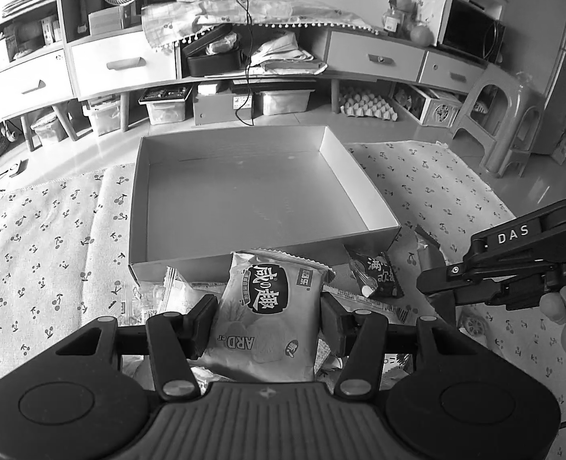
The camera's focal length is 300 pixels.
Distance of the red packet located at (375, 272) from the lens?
0.260 meters
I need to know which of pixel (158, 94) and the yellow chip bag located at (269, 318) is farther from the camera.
pixel (158, 94)
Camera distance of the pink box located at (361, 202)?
0.344 meters
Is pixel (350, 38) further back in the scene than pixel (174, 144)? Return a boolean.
true
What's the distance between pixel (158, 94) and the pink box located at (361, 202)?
0.918 meters
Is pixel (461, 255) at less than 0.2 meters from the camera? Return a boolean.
false
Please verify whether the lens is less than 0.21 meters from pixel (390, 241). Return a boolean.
false
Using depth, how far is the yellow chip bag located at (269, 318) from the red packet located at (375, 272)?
0.160 meters
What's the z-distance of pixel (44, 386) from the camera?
0.045 meters
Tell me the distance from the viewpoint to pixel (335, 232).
0.325 meters
